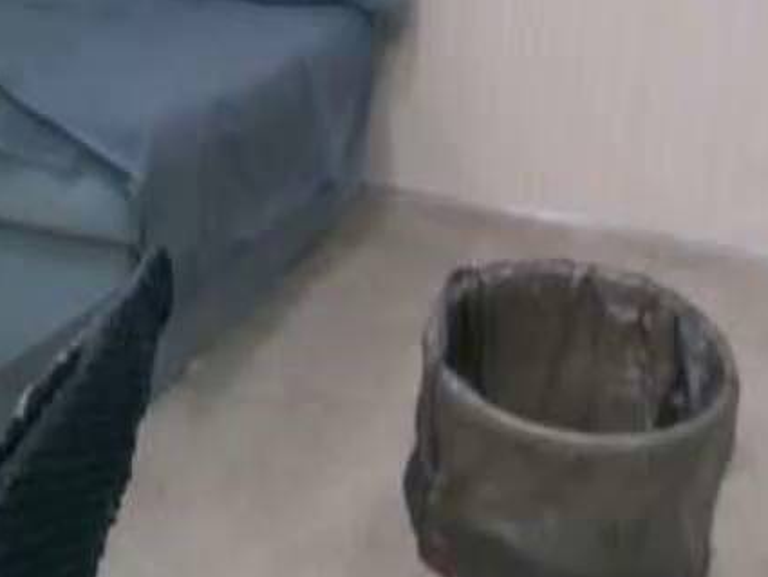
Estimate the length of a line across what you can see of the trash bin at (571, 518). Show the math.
True size ≈ 23.8 cm
Edge pixels: (405, 496), (708, 537)
Size in pixels = √((708 − 405)² + (537 − 496)²) = 306 px
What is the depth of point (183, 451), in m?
1.052
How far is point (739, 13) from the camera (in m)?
1.535
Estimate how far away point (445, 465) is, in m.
0.680
